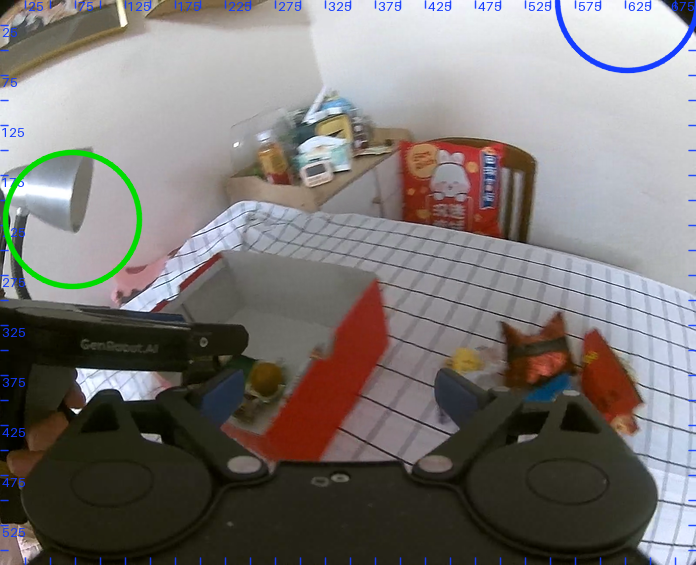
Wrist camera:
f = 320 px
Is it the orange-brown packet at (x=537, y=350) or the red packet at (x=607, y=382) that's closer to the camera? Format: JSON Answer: {"value": "red packet"}
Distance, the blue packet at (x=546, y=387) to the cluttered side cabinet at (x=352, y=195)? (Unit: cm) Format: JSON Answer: {"value_cm": 71.1}
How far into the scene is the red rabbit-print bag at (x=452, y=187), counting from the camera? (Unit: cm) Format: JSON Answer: {"value_cm": 95.4}
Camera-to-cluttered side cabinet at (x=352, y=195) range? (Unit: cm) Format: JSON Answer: {"value_cm": 85.4}
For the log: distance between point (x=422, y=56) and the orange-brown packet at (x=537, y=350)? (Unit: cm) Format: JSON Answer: {"value_cm": 102.7}
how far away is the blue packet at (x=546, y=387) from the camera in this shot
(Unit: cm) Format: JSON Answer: {"value_cm": 27.1}
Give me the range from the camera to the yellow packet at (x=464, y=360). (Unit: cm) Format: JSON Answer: {"value_cm": 30.7}
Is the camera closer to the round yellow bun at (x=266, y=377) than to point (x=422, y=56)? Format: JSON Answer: {"value": true}
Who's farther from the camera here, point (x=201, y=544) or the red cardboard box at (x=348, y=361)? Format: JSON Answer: {"value": "red cardboard box at (x=348, y=361)"}
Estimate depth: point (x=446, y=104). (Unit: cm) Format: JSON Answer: {"value_cm": 92.0}
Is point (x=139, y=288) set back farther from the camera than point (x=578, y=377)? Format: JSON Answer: {"value": true}
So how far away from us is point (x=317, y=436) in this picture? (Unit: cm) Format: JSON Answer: {"value_cm": 28.9}
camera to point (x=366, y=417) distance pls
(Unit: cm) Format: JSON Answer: {"value_cm": 32.9}
